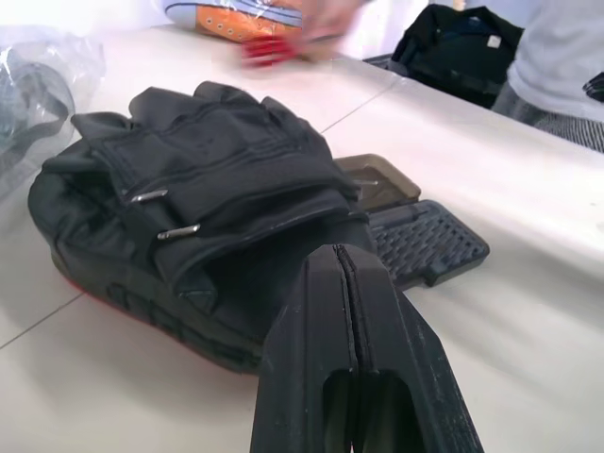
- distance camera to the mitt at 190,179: 7.5 inches.
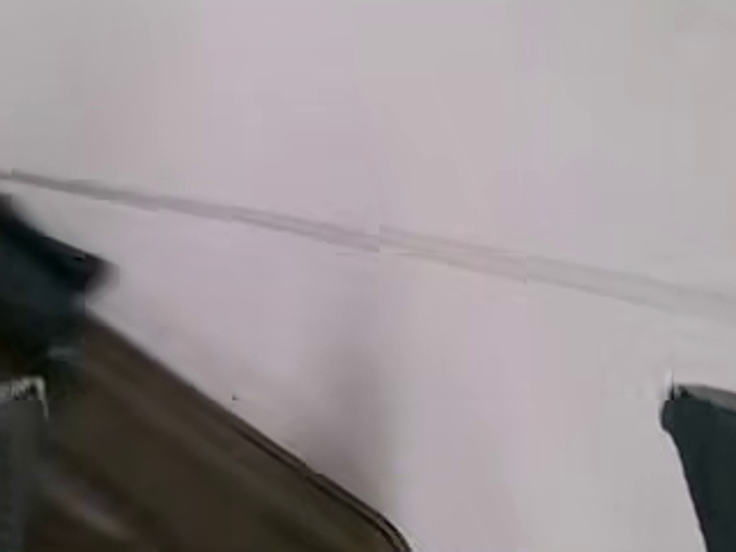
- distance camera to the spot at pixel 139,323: 7.3 inches.
